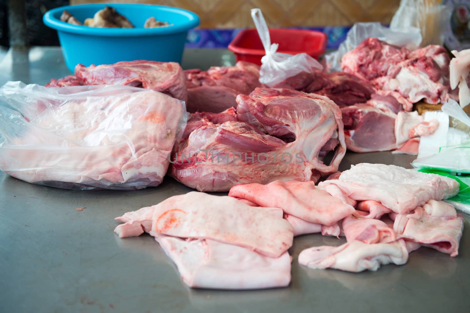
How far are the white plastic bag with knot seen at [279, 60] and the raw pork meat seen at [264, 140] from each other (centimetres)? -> 36.4 centimetres
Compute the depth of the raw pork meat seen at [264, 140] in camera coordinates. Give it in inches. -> 49.6 inches
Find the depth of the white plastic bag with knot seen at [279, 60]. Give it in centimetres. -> 156.1 centimetres
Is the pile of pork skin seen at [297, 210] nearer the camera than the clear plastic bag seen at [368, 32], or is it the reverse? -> The pile of pork skin
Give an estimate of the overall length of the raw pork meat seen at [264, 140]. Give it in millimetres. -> 345 millimetres
